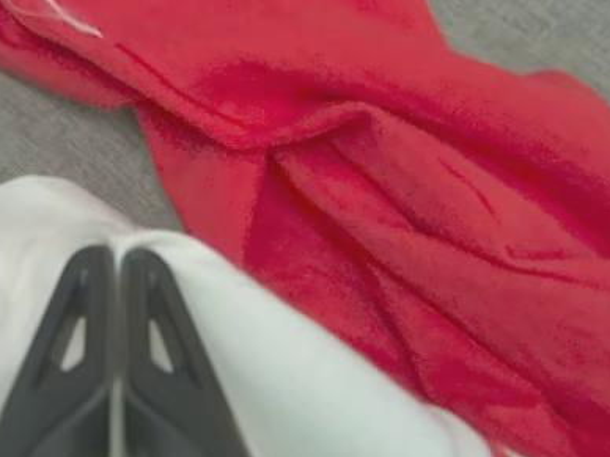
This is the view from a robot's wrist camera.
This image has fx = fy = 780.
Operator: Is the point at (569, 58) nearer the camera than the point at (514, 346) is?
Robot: No.
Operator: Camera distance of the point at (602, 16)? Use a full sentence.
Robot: The estimated depth of the point at (602, 16) from the camera is 221 millimetres.
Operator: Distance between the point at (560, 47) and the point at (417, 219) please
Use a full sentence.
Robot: The direct distance between the point at (560, 47) and the point at (417, 219) works out to 74 millimetres.
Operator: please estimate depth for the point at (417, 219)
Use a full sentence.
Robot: The image puts the point at (417, 219) at a depth of 173 millimetres.
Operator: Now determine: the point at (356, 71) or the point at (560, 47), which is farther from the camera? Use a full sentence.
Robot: Between the point at (560, 47) and the point at (356, 71), the one that lies farther from the camera is the point at (560, 47).
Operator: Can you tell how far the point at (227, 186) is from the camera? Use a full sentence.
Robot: Relative to the camera, the point at (227, 186) sits at a depth of 175 millimetres.
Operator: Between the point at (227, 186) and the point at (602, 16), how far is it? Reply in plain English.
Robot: Straight-line distance, the point at (602, 16) to the point at (227, 186): 111 millimetres.
